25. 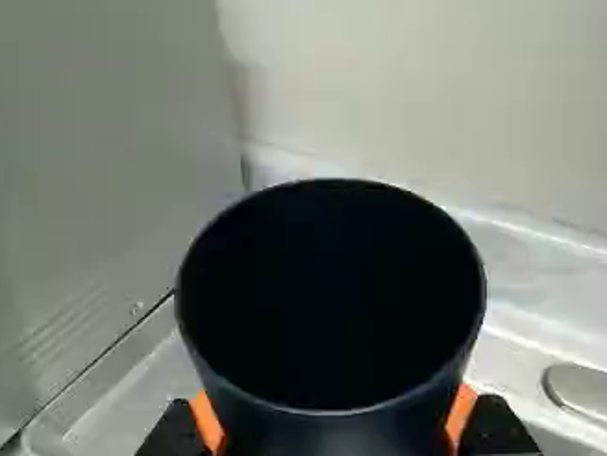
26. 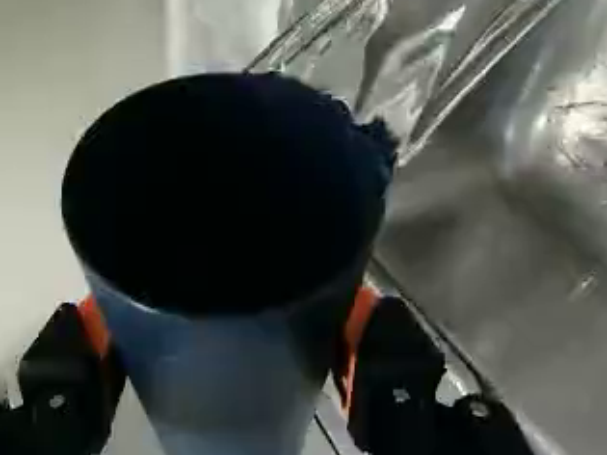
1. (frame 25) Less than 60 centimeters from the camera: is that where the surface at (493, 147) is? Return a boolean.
true
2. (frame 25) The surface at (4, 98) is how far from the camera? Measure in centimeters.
Estimated at 27.1 centimeters.
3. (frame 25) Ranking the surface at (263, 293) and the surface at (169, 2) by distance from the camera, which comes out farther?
The surface at (169, 2) is farther.
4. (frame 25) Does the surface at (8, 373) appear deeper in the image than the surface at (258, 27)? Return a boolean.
false
